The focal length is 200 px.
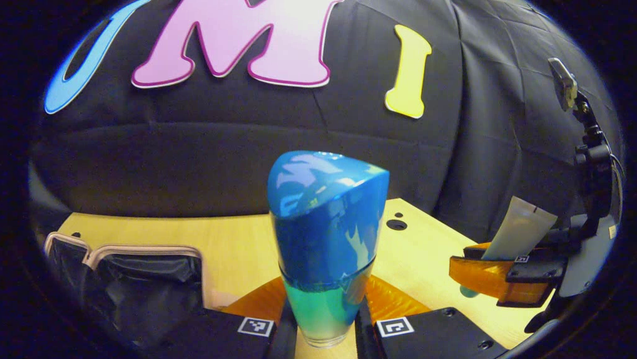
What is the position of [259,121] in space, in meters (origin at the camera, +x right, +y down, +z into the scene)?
(-0.104, -0.117, 0.331)

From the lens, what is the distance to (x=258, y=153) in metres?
0.364

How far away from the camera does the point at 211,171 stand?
350mm

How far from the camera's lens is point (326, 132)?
391mm

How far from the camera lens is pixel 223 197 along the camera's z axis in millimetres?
389

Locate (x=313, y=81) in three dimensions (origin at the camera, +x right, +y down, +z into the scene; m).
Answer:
(-0.011, -0.201, 0.321)

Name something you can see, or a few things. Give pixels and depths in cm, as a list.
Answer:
- bottle [325,238]: 5.3 cm

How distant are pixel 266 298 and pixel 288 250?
6.1 centimetres

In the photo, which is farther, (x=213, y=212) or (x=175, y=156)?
(x=213, y=212)

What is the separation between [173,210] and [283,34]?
0.456 m

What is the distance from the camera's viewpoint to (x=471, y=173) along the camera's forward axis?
0.554 m

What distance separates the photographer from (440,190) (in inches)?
24.75

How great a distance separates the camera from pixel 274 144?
14.42 inches

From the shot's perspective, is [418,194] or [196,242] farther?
[418,194]

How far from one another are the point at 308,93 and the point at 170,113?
0.253 metres

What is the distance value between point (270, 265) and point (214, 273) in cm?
9.8

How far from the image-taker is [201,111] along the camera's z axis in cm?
28.0
